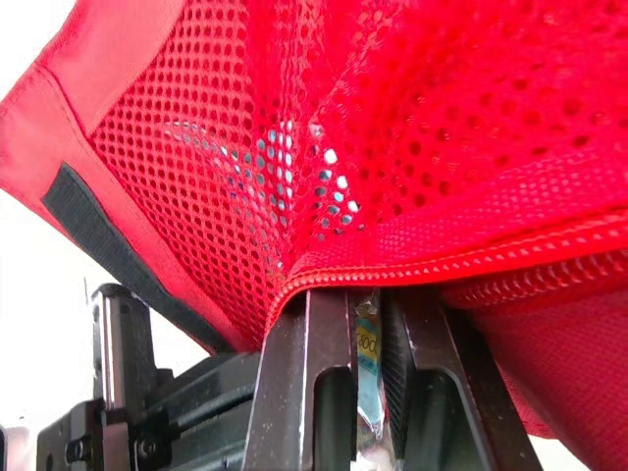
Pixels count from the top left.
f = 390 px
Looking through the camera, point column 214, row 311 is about 14 cm away.
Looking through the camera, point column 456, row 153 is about 7 cm away.
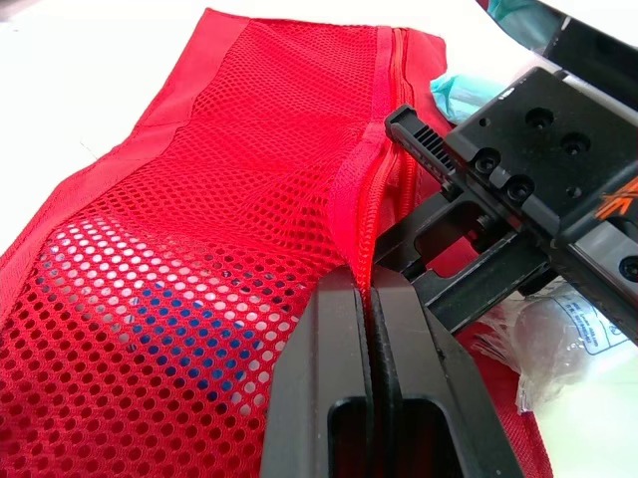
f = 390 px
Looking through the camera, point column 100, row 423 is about 9 cm away.
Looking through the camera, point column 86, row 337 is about 10 cm away.
